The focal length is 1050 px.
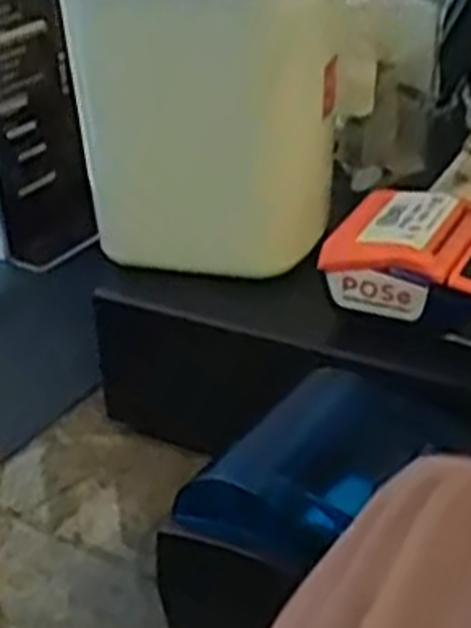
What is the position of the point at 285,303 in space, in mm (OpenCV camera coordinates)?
(26, -5, 563)

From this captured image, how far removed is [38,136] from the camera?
2.818 feet

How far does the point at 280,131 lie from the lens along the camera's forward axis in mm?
579

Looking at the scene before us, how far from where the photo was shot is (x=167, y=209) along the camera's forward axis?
1.952 ft

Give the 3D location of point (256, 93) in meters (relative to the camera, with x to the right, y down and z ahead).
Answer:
(0.010, -0.114, 0.564)

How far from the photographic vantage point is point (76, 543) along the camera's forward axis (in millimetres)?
563

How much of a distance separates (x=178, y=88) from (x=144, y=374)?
0.162m

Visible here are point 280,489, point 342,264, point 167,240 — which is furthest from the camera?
point 167,240

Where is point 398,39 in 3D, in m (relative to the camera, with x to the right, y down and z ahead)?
(0.096, -0.160, 0.648)

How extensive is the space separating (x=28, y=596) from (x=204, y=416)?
0.150m

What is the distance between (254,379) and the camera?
0.581 m

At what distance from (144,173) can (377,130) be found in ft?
0.569

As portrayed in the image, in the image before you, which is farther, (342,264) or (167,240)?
(167,240)

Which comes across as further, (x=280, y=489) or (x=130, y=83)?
(x=130, y=83)

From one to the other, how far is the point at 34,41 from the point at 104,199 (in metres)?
0.238

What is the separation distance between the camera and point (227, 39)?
54.9 cm

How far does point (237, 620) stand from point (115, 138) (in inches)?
10.60

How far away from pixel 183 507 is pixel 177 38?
24.4 cm

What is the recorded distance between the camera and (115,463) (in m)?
0.623

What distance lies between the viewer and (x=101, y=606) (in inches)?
20.68

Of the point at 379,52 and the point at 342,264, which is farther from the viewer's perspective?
the point at 379,52

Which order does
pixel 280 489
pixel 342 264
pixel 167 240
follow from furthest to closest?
pixel 167 240 > pixel 342 264 > pixel 280 489

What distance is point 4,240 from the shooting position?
84.3 cm
